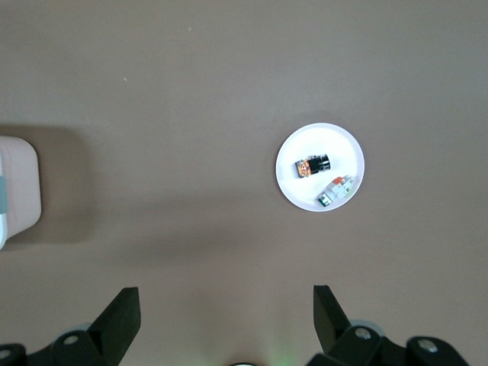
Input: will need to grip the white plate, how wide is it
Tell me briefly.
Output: Close to 18.4 cm.
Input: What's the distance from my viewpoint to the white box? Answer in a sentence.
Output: The depth is 55.2 cm.
